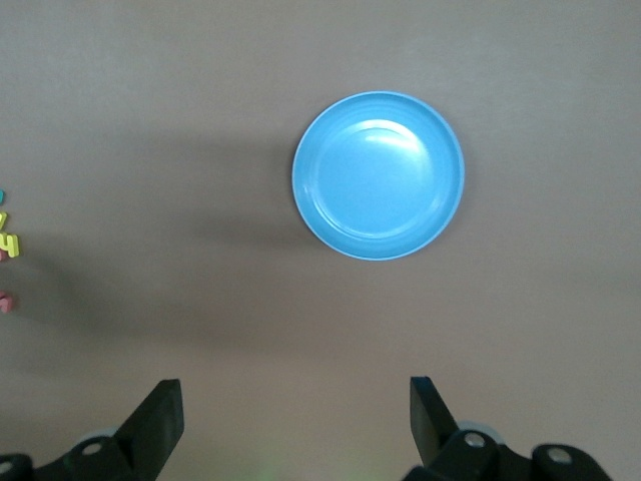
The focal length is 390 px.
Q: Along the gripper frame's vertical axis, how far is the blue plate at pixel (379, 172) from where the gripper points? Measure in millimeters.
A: 107 mm up.
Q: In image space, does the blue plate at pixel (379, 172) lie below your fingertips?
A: No.
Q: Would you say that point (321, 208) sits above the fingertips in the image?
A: Yes.
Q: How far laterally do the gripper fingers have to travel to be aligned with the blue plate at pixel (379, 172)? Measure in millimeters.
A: 81 mm to the right.
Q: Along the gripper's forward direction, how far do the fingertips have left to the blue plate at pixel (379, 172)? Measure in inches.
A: 12 in.
